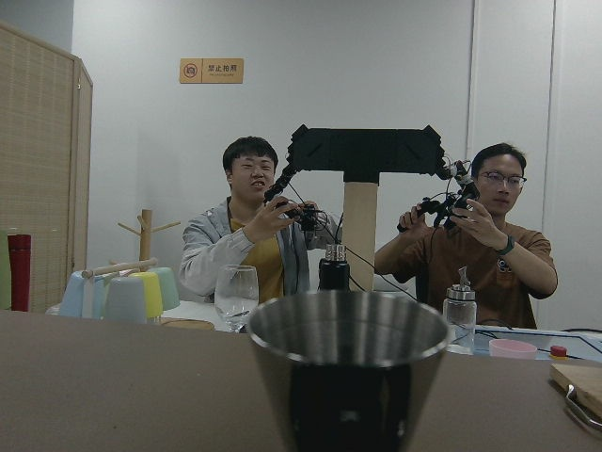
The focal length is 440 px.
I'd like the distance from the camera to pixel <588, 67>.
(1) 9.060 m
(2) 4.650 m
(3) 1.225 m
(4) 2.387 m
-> 4
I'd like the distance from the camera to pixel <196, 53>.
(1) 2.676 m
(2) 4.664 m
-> 1
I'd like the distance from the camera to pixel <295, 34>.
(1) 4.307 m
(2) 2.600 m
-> 2
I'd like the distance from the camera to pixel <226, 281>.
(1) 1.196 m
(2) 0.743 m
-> 2
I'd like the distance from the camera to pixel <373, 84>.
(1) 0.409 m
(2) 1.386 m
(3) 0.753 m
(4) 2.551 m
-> 4
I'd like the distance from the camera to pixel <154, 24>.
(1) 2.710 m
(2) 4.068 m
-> 1
